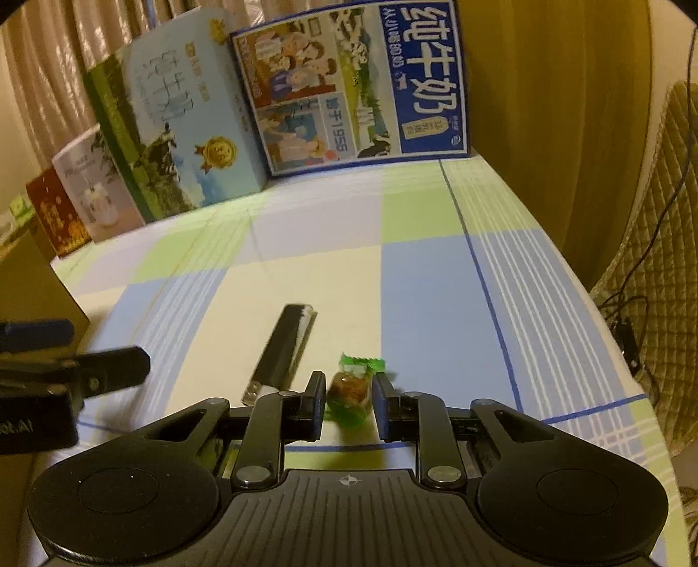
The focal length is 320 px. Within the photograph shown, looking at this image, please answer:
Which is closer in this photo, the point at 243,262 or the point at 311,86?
the point at 243,262

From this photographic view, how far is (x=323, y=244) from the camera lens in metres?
0.296

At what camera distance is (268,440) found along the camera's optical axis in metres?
0.070

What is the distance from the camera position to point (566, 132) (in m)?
0.434

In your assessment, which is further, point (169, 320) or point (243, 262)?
point (243, 262)

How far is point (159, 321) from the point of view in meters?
0.265

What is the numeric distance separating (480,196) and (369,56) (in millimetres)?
215

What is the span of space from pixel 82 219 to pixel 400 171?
525mm

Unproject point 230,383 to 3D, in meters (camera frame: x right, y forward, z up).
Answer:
(-0.078, 0.204, -0.054)

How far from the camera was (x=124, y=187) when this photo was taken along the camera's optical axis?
0.387m

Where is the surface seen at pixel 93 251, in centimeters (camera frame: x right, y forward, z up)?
(-43.7, 43.4, 8.7)

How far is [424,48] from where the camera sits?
29.3 cm

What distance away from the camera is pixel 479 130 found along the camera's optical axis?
450mm

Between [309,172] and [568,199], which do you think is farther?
[568,199]

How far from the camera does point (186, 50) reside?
26.5 cm

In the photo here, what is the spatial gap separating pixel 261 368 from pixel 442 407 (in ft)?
0.459

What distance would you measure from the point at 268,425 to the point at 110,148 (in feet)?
1.590

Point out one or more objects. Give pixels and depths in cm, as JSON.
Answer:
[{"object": "table", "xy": [436, 279], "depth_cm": 23.7}, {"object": "black lighter", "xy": [282, 353], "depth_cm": 20.5}]
